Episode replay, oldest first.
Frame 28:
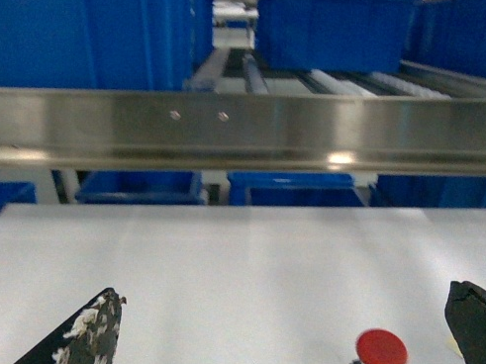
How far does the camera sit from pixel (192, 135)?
488 mm

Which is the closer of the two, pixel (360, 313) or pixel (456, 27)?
pixel (360, 313)

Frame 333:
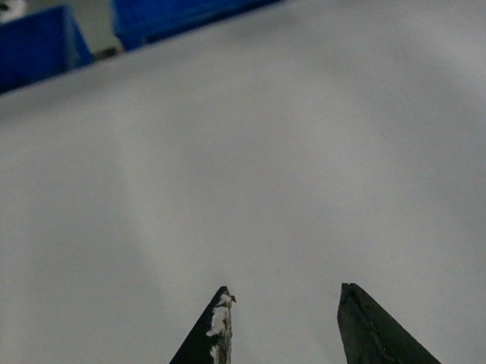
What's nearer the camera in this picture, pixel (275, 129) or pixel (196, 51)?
pixel (275, 129)

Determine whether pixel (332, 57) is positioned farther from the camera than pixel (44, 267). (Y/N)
Y

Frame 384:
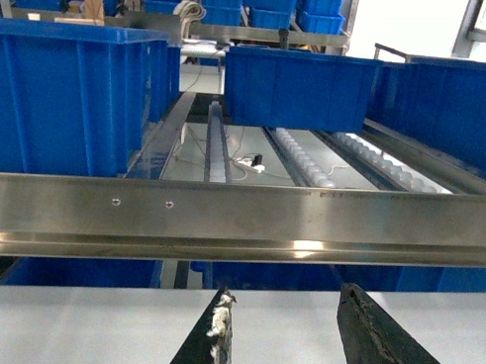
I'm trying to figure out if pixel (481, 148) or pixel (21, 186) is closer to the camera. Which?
pixel (21, 186)

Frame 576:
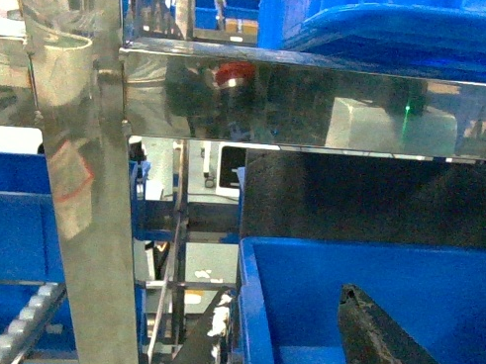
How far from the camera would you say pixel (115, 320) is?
220 mm

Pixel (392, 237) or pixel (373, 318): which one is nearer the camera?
pixel (373, 318)

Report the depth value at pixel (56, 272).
698 mm

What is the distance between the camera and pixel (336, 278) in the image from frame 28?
459 mm

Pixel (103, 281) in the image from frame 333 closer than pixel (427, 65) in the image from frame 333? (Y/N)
Y

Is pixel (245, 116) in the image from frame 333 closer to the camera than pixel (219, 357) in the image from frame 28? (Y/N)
Y

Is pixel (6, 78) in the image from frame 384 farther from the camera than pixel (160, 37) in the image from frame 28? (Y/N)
N

